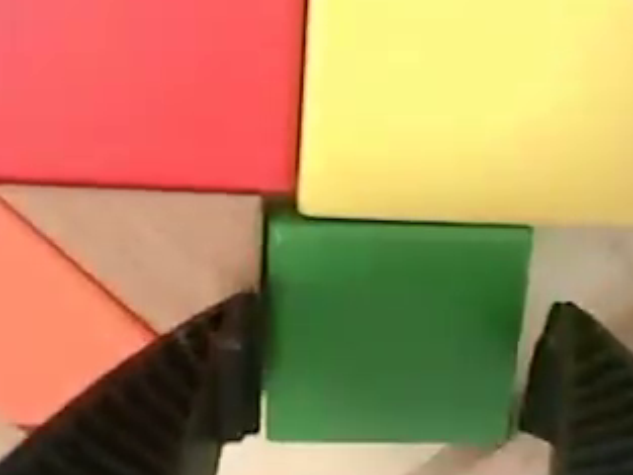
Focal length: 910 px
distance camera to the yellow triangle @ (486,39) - 0.11 m
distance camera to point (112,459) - 0.10 m
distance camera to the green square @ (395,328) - 0.13 m
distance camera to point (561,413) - 0.10 m
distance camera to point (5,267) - 0.13 m
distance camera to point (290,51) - 0.11 m
